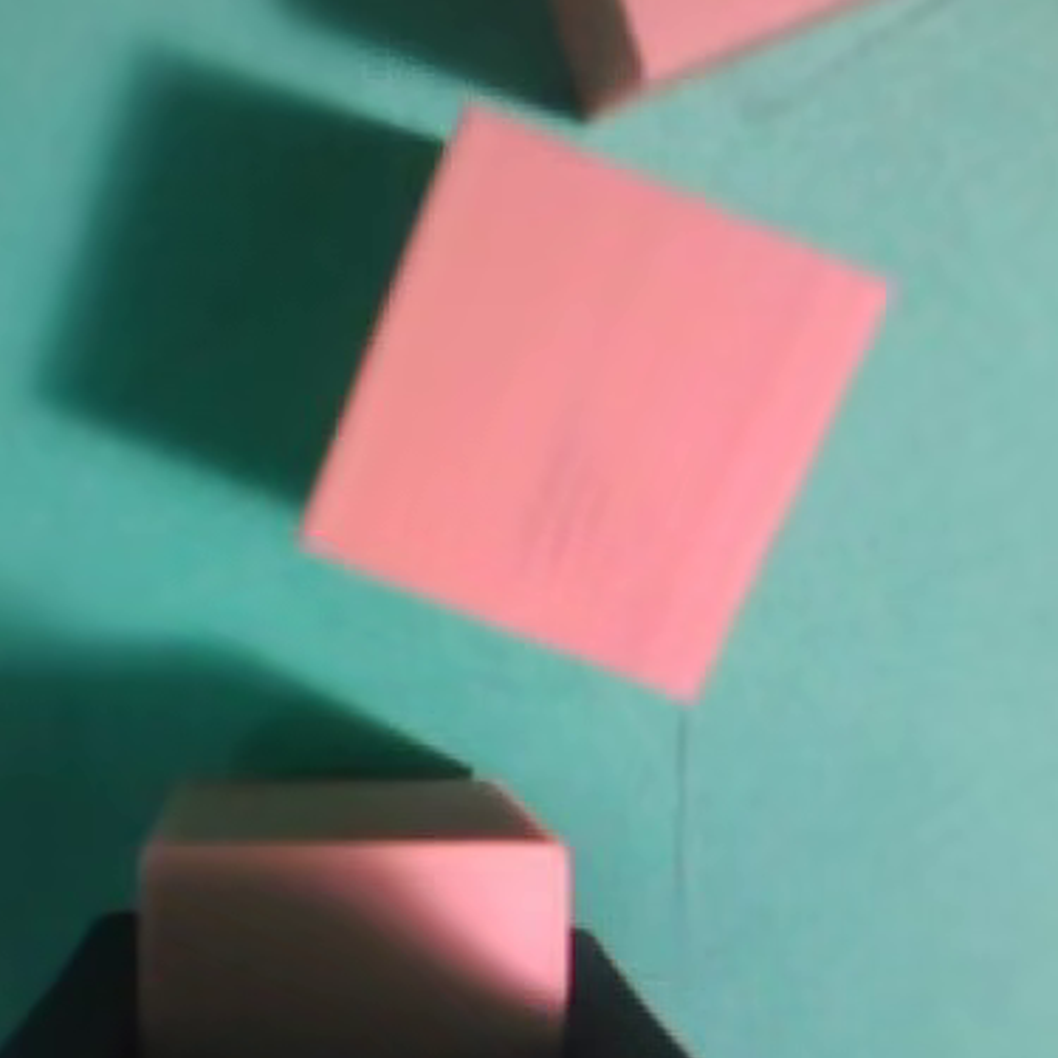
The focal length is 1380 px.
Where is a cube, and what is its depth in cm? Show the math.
Location: (605, 376)
Endpoints: (499, 623), (679, 194)
Span in pixels = √((679 - 499)² + (623 - 194)²) = 465 px
Physical span ≈ 3.1 cm
Distance = focal length · physical span / span in pixels = 1380 · 3.1 / 465 = 9.2 cm
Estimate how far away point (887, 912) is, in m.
0.133
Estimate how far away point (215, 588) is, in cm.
12.6
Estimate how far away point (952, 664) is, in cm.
12.7
